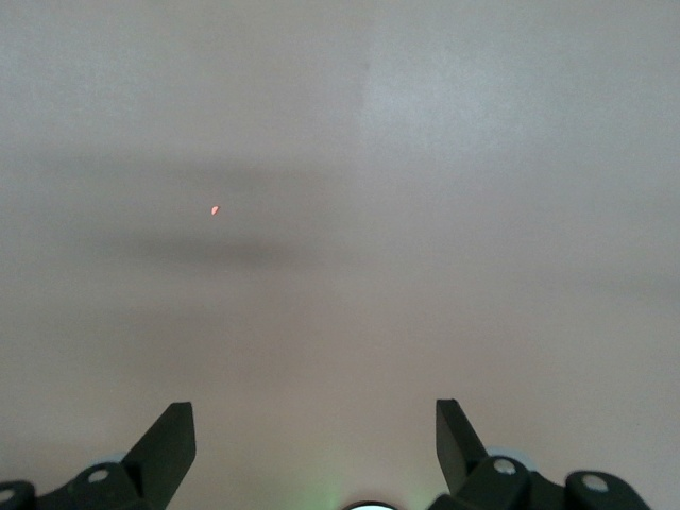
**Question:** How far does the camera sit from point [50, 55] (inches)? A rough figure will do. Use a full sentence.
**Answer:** Point [50, 55] lies at roughly 19 inches from the camera.

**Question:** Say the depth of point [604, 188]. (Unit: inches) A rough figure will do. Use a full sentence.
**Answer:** The camera is separated from point [604, 188] by 21 inches.

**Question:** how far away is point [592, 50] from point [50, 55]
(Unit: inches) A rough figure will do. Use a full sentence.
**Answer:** The estimated distance from point [592, 50] to point [50, 55] is 25 inches.

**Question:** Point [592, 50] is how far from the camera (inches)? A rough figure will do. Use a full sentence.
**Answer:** The distance from the camera to point [592, 50] is 19 inches.

